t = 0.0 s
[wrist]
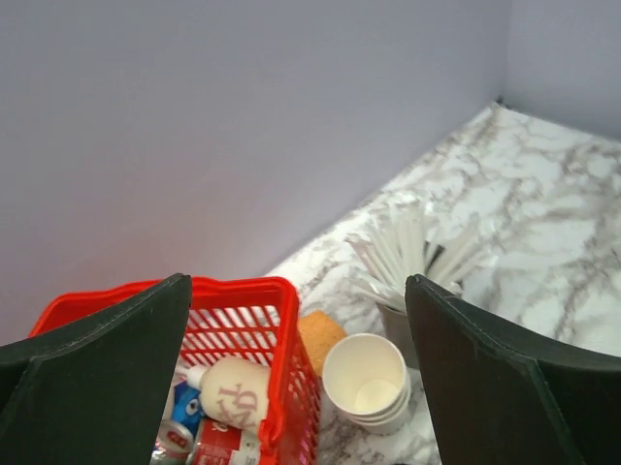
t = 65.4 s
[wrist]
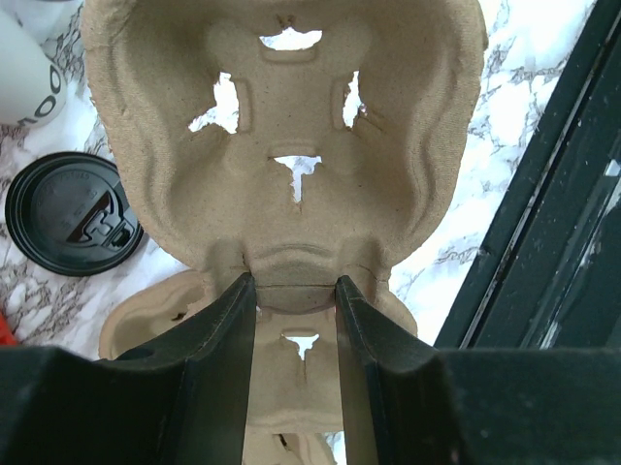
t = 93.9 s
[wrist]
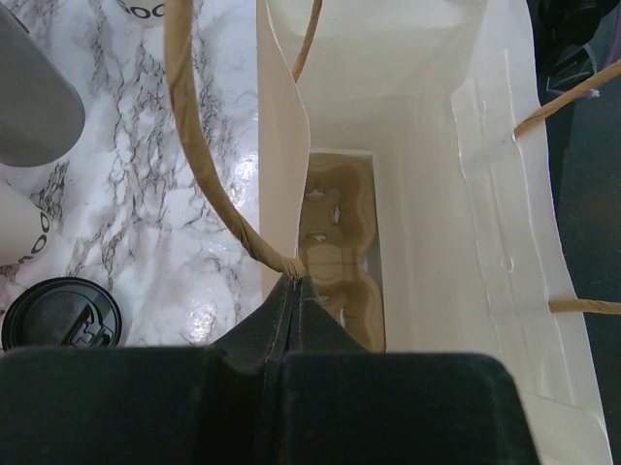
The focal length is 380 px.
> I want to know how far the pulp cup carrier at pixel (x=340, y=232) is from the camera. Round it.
38 cm
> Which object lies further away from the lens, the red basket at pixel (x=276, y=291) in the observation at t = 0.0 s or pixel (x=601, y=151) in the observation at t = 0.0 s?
pixel (x=601, y=151) in the observation at t = 0.0 s
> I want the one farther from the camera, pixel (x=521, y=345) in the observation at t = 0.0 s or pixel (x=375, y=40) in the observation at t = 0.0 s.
pixel (x=375, y=40) in the observation at t = 0.0 s
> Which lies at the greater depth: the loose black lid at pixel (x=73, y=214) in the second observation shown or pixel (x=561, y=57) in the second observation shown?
pixel (x=561, y=57) in the second observation shown
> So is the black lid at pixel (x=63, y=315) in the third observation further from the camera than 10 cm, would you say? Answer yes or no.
yes
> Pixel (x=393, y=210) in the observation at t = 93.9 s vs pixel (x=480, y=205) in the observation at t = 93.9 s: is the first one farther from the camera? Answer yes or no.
yes
